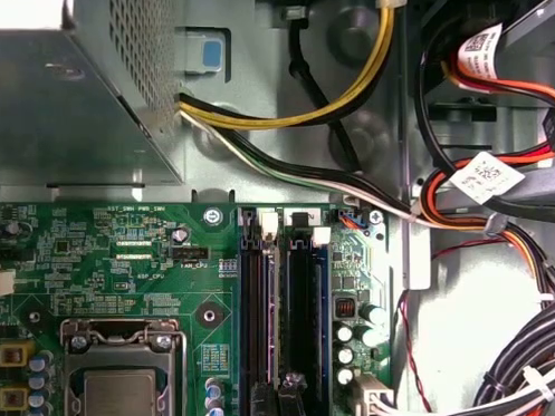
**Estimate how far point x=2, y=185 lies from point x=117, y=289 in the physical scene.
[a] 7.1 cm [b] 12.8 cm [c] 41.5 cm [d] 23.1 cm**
a

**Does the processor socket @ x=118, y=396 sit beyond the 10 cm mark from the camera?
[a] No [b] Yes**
b

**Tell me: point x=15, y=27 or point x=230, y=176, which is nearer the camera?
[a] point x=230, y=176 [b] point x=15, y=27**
b

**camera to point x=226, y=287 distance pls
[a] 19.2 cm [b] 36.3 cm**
a

